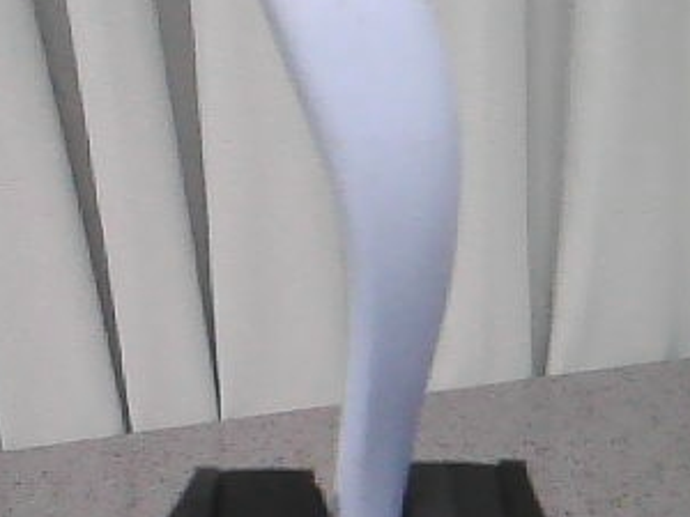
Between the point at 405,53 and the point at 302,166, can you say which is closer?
the point at 405,53

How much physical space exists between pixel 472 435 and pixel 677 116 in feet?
0.852

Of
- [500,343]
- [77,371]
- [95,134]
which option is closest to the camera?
[95,134]

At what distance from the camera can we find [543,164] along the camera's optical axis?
772mm

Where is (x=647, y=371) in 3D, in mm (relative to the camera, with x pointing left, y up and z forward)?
(-215, -81, 812)

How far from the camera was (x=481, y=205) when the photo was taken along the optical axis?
75.6 cm

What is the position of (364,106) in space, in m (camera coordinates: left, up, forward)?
(-0.001, 0.012, 0.090)

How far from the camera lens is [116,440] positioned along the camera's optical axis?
2.468 ft

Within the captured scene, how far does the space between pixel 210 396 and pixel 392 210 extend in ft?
2.259

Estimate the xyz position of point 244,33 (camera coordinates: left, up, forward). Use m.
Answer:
(0.060, 0.134, 0.678)

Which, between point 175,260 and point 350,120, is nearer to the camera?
point 350,120

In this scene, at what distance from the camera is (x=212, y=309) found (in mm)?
749

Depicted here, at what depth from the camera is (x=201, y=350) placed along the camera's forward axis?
0.752m

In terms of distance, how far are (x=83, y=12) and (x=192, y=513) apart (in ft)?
1.906

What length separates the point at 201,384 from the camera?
0.760 meters

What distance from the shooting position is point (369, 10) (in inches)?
3.56

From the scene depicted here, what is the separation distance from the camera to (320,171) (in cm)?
72.5

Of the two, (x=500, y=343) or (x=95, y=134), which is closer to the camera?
(x=95, y=134)

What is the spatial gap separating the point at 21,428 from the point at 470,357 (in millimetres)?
304

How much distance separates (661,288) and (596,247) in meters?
0.068

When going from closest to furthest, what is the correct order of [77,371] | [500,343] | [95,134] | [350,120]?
1. [350,120]
2. [95,134]
3. [77,371]
4. [500,343]

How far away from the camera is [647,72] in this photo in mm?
752

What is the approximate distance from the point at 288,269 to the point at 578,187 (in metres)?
0.203
